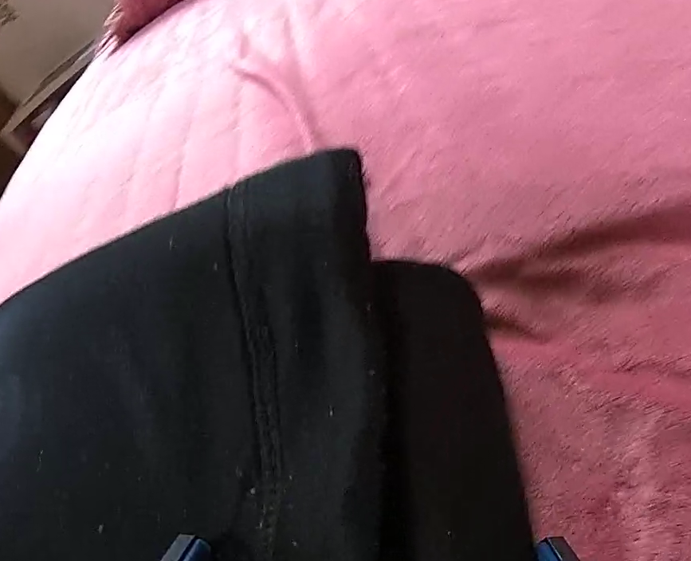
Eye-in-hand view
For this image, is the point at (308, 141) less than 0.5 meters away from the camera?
yes

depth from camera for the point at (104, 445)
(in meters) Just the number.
0.136

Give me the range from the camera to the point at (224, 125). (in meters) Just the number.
0.332

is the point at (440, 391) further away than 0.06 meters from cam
yes

